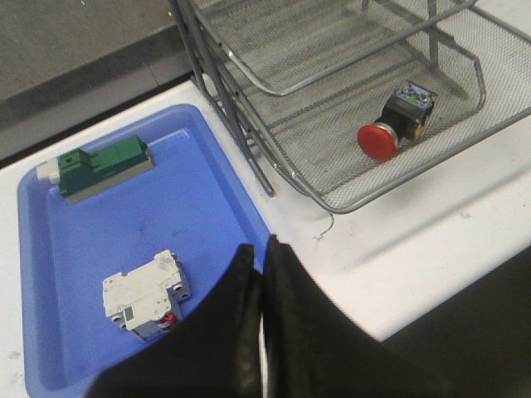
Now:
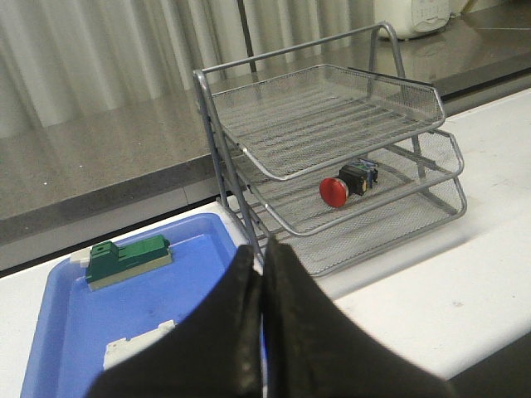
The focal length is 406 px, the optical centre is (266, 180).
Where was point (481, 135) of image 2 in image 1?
out of view
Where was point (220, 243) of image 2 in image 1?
[204, 141]
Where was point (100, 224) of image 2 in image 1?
[60, 118]
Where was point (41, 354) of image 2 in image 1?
[34, 290]
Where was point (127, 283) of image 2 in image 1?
[108, 194]
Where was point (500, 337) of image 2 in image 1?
[507, 254]
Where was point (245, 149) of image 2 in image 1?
[230, 53]
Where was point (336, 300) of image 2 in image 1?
[338, 212]
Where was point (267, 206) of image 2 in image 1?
[263, 125]
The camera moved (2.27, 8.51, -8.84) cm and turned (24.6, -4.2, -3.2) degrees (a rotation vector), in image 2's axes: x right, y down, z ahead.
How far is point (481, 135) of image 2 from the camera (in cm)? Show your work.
Same point in image 1: out of view, so can't triangulate
Depth by eye ≈ 80.2 cm
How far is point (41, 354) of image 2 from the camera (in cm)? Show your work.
Same point in image 1: (34, 290)
Lens distortion: small
With the camera's turn undone = (34, 290) rotated by (-24.6, 4.2, 3.2) degrees = (11, 489)
Disparity in y = 489 - 354 = 135 px
Pixels from centre = 489 - 180 = 309 px
Depth = (focal length × move down - pixels from centre × move ahead) / disparity = (406 × 8.51 - 309 × (-8.84)) / 135 = (3455.06 - (-2731.56)) / 135 = 6186.62 / 135 = 45.8 cm
